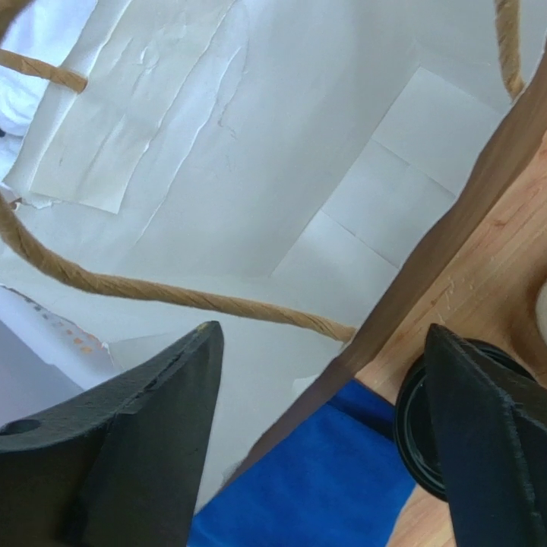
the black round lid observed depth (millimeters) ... 287
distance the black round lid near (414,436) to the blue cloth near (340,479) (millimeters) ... 101
